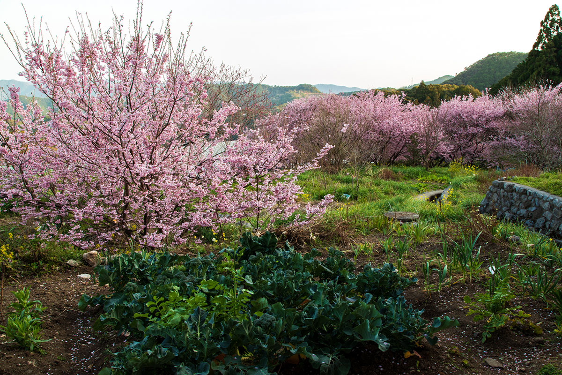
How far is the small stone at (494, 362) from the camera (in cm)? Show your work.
Opposite edges: (484, 359), (503, 367)
Physical size ≈ 11.8 cm
Size in the image = √((503 - 484)² + (367 - 359)²) = 21 px
Focal length ≈ 330 px
Distance = focal length × physical size / size in the image = 330 × 11.8 / 21 = 185.4 cm
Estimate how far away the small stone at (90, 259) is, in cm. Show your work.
Opposite edges: (93, 250), (93, 266)
Physical size ≈ 18.5 cm
Size in the image = 266 - 250 = 16 px
Distance = focal length × physical size / size in the image = 330 × 18.5 / 16 = 381.6 cm
